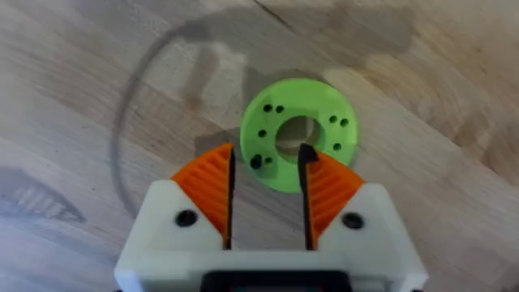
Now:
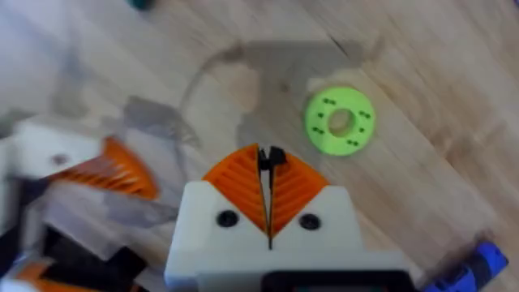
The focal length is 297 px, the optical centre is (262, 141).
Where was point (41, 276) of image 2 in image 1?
out of view
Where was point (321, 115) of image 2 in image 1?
[264, 133]
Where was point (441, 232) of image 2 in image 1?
[487, 266]
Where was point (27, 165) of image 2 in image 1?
out of view
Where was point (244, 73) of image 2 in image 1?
[122, 88]
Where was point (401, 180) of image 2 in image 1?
[415, 205]
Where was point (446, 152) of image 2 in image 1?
[483, 153]
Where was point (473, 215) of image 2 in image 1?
out of view
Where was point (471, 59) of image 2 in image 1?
out of view
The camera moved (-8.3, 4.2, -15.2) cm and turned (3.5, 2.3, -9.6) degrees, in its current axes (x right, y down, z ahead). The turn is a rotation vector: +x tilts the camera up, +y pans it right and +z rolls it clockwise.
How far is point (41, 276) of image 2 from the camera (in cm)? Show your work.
Same point in image 1: out of view, so can't triangulate
Estimated depth ≈ 24.5 cm
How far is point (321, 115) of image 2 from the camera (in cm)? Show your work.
Same point in image 1: (264, 133)
Lens distortion: small
With the camera's turn undone = (264, 133) rotated by (-3.5, -2.3, 9.6) degrees = (252, 151)
Parallax in x = 252 - 321 = -69 px
Pixels from centre = 252 - 262 = -10 px
Depth = (focal length * move right - pixels from centre * move ahead) / parallax = (297 * (-8.3) - (-10) * (-15.2)) / (-69) = (-2465.1 - 152) / (-69) = -2617.1 / (-69) = 37.9 cm
